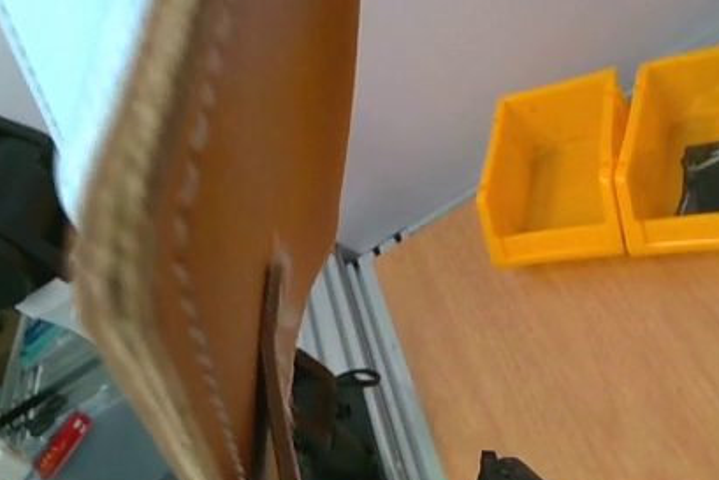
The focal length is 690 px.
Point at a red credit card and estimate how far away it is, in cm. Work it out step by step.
Pixel: (71, 433)
Edge pixels: (38, 475), (84, 415)
Span in the image = √((84 - 38)² + (475 - 415)²) = 76 px
True span ≈ 9.0 cm
Distance from the camera = focal length × true span / span in the image = 690 × 9.0 / 76 = 81.7 cm
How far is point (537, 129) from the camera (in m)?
0.712
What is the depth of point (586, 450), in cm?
51.8
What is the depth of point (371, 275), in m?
0.775
